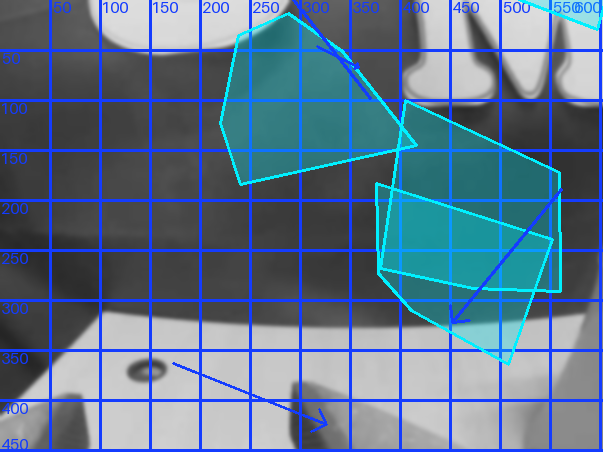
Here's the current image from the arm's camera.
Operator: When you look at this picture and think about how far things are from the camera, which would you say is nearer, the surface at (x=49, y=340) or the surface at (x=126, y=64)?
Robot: Comparing the surface at (x=49, y=340) with the surface at (x=126, y=64), the nearer to the camera is the surface at (x=126, y=64).
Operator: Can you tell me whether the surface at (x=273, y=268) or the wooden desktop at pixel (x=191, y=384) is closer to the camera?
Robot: In the comparison between the surface at (x=273, y=268) and the wooden desktop at pixel (x=191, y=384), the closer to the camera is the wooden desktop at pixel (x=191, y=384).
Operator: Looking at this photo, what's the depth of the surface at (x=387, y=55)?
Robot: Along the camera's viewing axis, the surface at (x=387, y=55) is 53.4cm out.
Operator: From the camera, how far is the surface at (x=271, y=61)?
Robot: Measured from the camera, the surface at (x=271, y=61) is 54.3cm away.
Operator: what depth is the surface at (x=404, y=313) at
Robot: In camera coordinates, the surface at (x=404, y=313) has a depth of 66.1cm.
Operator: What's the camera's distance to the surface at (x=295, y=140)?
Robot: The depth at the surface at (x=295, y=140) is 57.6cm.
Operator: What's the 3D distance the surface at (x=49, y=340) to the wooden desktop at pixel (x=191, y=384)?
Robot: Measured in 3D, the distance from the surface at (x=49, y=340) to the wooden desktop at pixel (x=191, y=384) is 37.5cm.
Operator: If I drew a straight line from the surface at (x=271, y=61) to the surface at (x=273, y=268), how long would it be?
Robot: Measured in 3D, the distance from the surface at (x=271, y=61) to the surface at (x=273, y=268) is 33.2cm.
